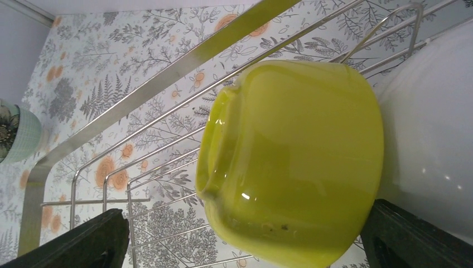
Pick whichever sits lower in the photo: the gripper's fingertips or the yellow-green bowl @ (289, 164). the gripper's fingertips
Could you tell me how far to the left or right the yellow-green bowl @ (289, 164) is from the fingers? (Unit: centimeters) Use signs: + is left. -1.7
